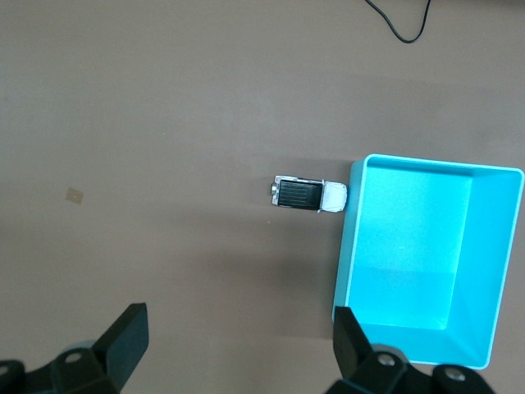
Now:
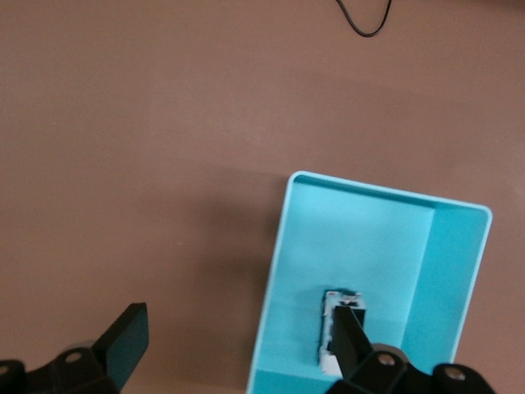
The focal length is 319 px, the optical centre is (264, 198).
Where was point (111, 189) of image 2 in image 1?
[212, 182]
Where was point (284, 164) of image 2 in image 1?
[348, 151]
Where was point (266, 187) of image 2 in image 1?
[335, 171]
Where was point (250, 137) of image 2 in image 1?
[320, 132]
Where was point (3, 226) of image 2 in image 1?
[129, 219]
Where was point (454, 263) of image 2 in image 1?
[495, 217]
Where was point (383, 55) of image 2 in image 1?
[422, 56]
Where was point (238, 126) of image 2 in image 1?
[310, 124]
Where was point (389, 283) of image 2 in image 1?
[440, 242]
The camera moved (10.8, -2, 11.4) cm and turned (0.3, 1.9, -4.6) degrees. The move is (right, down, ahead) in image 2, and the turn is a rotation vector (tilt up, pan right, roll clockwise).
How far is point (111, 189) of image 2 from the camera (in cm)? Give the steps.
Match in image 1: (212, 182)
Lens distortion: small
Without the rotation = (212, 182) rotated by (-0.3, -1.9, 4.6) degrees = (203, 179)
Shift in x = 203 - 111 = 92 px
Pixels from centre = 203 - 264 = -61 px
Depth = (focal length * move right - pixels from centre * move ahead) / shift = (319 * 10.8 - (-61) * 11.4) / 92 = (3445.2 - (-695.4)) / 92 = 4140.6 / 92 = 45.0 cm
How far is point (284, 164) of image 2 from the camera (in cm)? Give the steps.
Match in image 1: (348, 151)
Lens distortion: small
Without the rotation = (348, 151) rotated by (-0.3, -1.9, 4.6) degrees = (340, 159)
Shift in x = 340 - 284 = 56 px
Pixels from centre = 340 - 264 = 76 px
Depth = (focal length * move right - pixels from centre * move ahead) / shift = (319 * 10.8 - 76 * 11.4) / 56 = (3445.2 - 866.4) / 56 = 2578.8 / 56 = 46.1 cm
